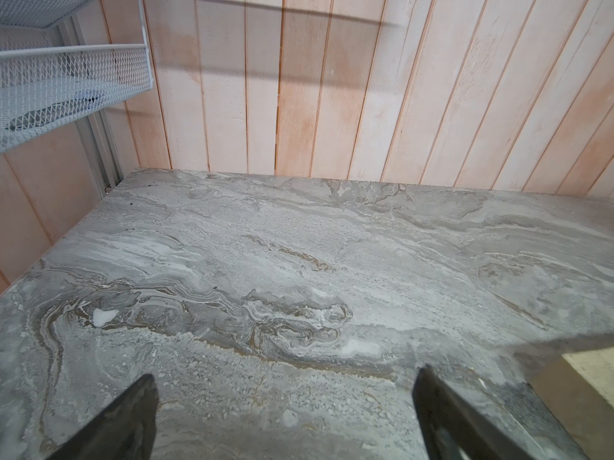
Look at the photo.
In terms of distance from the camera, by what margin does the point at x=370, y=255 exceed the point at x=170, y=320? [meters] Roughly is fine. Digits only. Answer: 0.11
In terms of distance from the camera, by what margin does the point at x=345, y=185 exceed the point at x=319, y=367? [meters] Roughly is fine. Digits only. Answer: 0.26
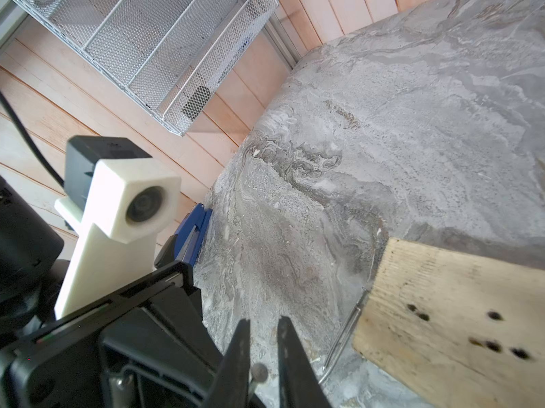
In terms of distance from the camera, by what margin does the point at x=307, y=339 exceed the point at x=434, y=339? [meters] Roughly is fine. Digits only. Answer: 0.09
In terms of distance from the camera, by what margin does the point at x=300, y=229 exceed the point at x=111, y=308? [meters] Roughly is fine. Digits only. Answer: 0.19
